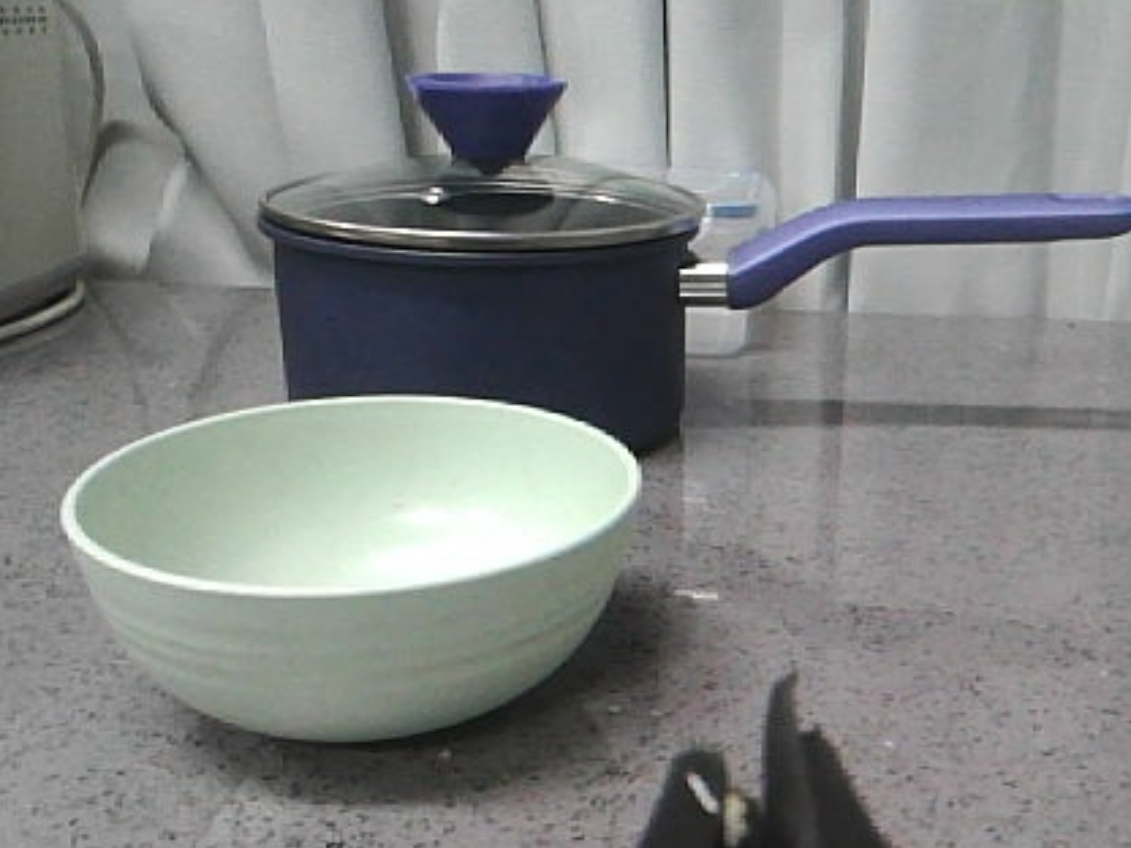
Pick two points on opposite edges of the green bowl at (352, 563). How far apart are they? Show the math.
Actual size ≈ 11.7 cm
Edges: (80, 570), (621, 570)
Size in pixels = 621 - 80 = 541 px
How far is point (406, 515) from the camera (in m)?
0.394
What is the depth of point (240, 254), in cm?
79.3
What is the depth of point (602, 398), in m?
0.492
